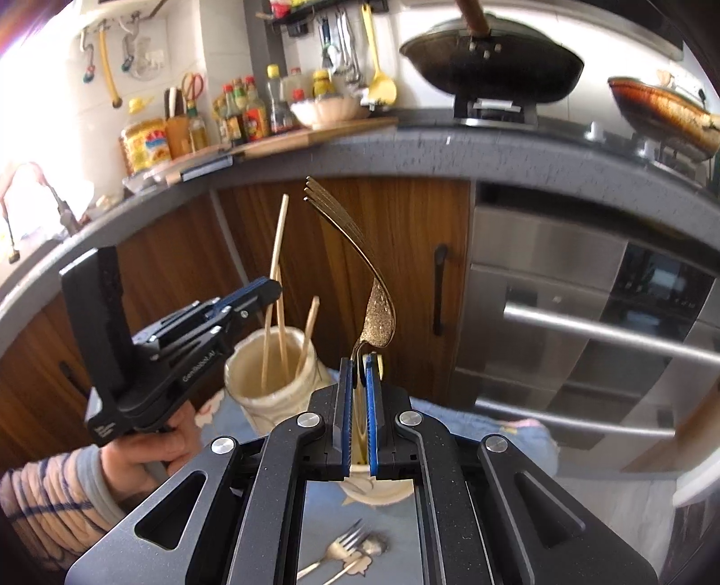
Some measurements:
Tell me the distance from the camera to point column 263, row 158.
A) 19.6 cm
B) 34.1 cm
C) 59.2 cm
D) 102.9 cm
B
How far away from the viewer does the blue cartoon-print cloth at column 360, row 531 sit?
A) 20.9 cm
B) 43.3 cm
A
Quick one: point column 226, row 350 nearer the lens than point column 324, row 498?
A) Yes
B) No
A
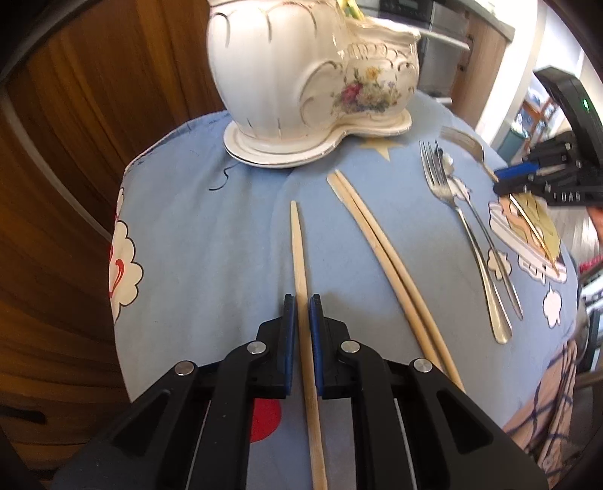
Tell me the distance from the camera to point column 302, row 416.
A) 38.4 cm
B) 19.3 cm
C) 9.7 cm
C
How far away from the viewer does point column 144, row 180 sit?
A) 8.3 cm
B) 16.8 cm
B
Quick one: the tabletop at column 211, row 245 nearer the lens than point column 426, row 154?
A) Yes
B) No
A
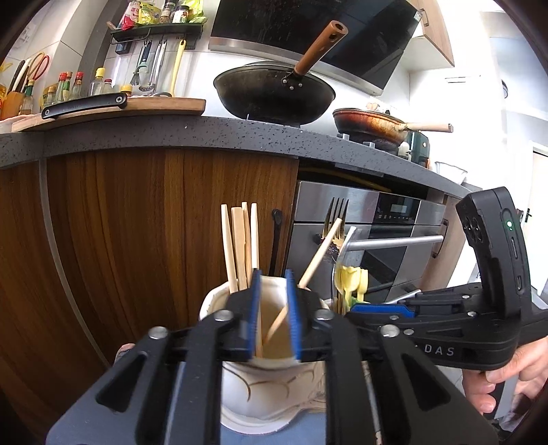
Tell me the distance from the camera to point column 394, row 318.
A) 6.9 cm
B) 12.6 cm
B
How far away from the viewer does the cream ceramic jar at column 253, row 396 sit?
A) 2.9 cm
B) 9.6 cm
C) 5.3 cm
B
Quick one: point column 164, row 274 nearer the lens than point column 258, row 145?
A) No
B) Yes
A
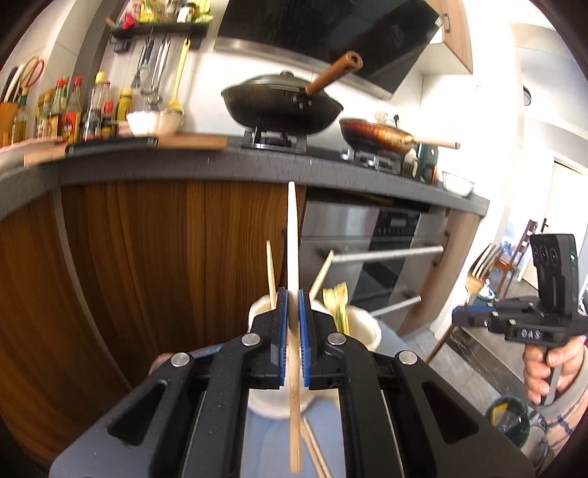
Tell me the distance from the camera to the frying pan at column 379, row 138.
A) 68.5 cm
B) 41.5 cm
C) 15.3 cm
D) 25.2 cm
A
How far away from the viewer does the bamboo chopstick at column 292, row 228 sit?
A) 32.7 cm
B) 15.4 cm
B
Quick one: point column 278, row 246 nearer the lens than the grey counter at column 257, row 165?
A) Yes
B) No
B
